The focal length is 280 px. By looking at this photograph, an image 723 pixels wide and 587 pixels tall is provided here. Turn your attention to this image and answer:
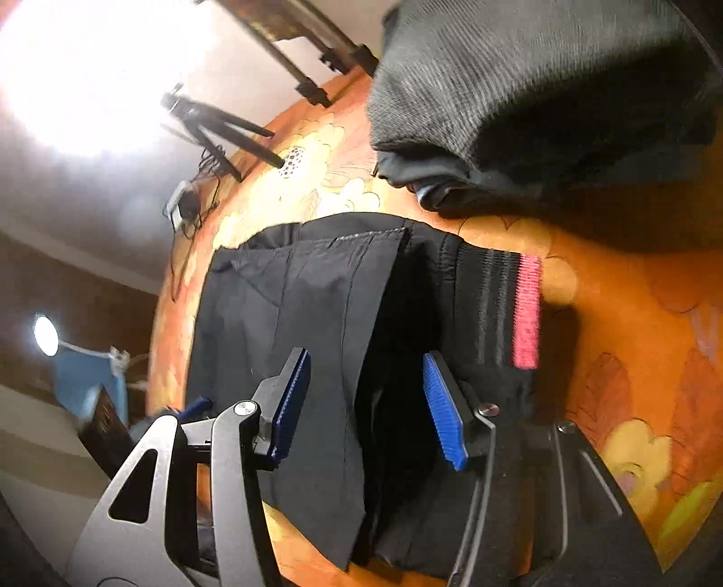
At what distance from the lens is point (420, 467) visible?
0.380 feet

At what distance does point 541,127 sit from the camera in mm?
84

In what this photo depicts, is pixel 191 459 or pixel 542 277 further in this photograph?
pixel 542 277

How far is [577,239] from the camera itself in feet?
0.387

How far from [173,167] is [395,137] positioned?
63.4 centimetres

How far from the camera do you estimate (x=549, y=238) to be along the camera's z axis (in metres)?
0.128

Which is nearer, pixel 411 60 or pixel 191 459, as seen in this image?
pixel 191 459

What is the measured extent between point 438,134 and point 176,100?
35.0 centimetres

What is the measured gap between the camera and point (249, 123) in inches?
13.98

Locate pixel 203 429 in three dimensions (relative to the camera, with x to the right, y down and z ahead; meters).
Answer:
(-0.051, 0.045, 0.070)

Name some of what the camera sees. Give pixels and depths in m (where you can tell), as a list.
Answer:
- pink strip (526, 311): 0.100 m
- pants (298, 325)

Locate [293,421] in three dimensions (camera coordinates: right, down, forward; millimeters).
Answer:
(-23, 45, 84)

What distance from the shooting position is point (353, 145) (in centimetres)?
25.3

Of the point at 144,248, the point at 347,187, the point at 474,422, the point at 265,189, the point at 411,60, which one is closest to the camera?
the point at 474,422

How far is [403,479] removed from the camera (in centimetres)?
11.8

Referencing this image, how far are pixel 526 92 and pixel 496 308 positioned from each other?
0.290 feet

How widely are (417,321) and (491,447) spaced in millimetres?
74

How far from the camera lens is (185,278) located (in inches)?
18.64
